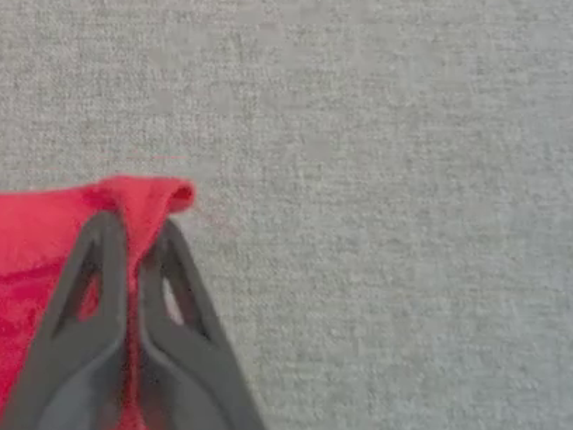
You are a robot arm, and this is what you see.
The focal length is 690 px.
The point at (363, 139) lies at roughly 18.4cm from the camera.
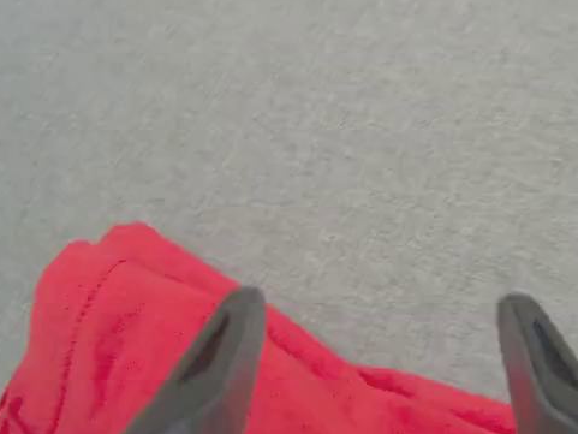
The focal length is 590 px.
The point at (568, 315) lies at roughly 18.0cm from the camera.
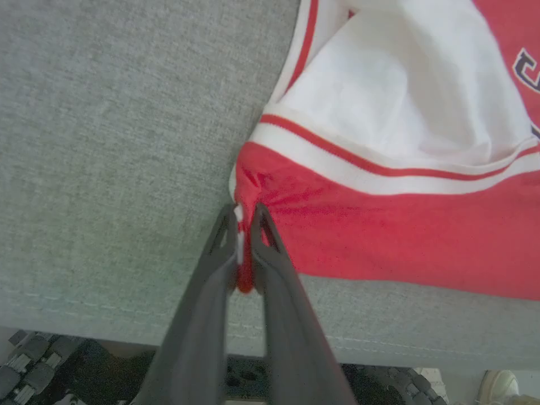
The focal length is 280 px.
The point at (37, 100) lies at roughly 7.6cm from the camera.
